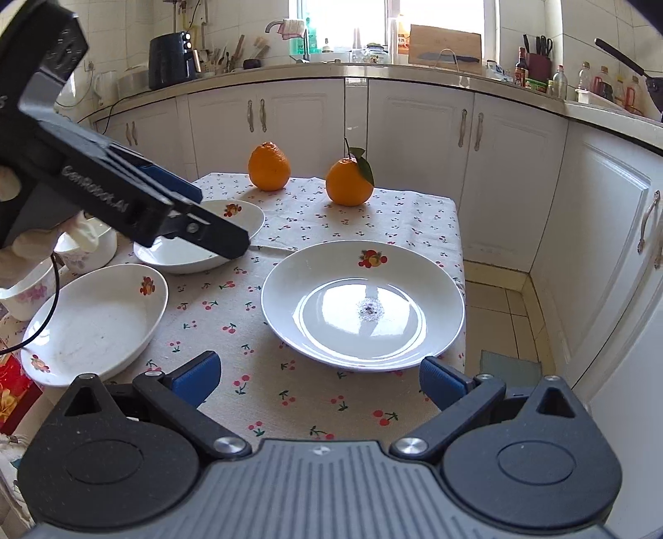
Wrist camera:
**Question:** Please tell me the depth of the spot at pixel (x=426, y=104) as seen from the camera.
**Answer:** Approximately 0.892 m.

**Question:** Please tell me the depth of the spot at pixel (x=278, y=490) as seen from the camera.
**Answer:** Approximately 0.042 m.

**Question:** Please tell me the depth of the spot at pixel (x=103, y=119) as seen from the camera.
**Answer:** Approximately 1.298 m.

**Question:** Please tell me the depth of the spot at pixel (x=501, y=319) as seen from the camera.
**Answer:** Approximately 1.029 m.

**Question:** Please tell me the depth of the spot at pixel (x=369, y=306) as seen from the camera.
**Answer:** Approximately 0.290 m.

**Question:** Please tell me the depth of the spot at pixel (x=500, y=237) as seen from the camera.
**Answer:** Approximately 1.069 m.

